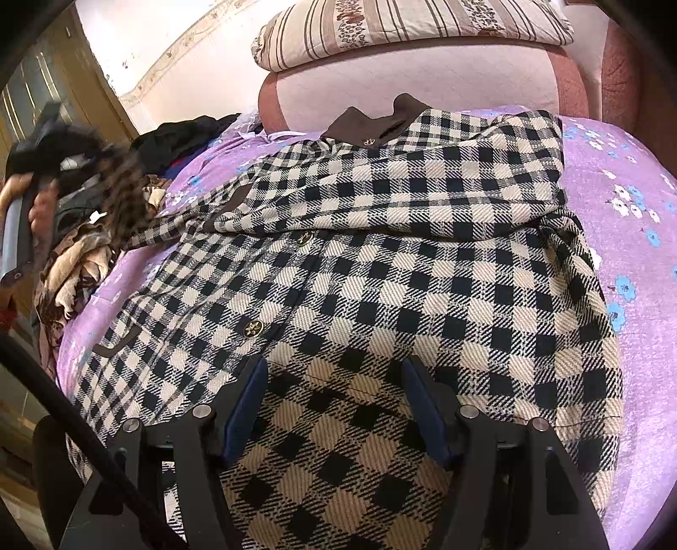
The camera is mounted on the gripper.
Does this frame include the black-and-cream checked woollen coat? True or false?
true
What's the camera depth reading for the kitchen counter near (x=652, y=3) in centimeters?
can't see any kitchen counter
